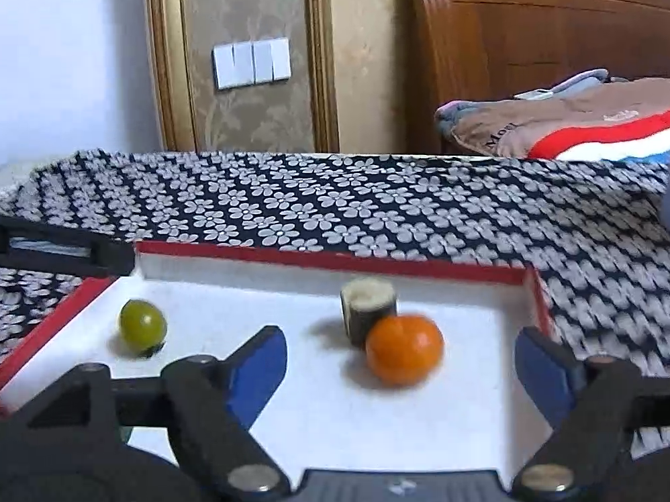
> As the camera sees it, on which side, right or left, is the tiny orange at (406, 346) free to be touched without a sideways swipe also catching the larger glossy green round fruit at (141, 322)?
Right
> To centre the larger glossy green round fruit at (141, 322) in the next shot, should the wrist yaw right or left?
Left
